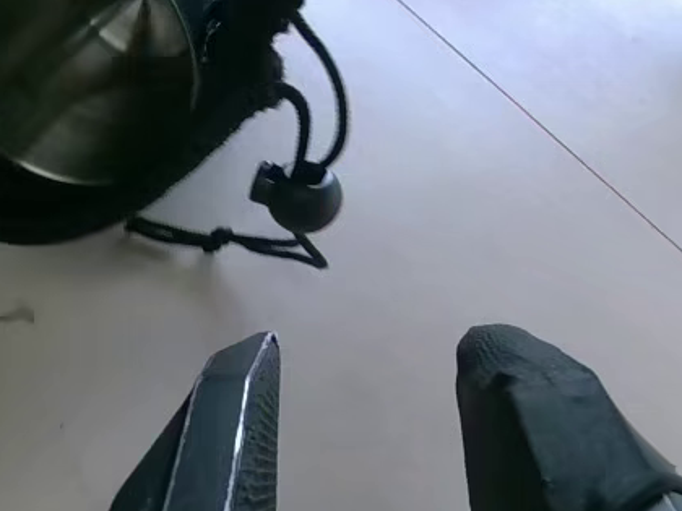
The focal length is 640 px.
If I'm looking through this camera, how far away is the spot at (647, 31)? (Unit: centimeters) 36.5
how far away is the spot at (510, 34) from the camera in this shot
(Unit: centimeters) 31.6
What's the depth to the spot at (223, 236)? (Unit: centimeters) 18.8
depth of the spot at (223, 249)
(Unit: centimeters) 18.9
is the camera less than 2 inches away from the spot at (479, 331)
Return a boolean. False
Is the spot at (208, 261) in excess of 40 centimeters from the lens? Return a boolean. False
